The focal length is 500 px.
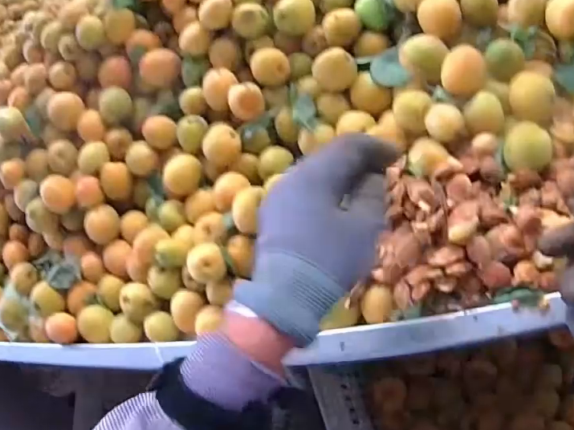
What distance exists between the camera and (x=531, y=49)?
419mm

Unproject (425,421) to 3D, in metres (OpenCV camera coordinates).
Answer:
(0.185, 0.295, 0.632)

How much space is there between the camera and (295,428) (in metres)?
0.715

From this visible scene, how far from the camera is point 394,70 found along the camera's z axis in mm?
479

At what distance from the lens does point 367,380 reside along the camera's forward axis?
716 mm

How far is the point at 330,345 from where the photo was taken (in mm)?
401

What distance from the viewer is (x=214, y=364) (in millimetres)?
249

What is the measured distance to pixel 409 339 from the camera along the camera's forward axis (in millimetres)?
378

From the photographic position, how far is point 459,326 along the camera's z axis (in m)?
0.362

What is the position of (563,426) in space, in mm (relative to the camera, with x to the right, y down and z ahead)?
(358, 297, 546)

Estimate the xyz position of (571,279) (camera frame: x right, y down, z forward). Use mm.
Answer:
(167, 42, 257)

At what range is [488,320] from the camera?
352 millimetres
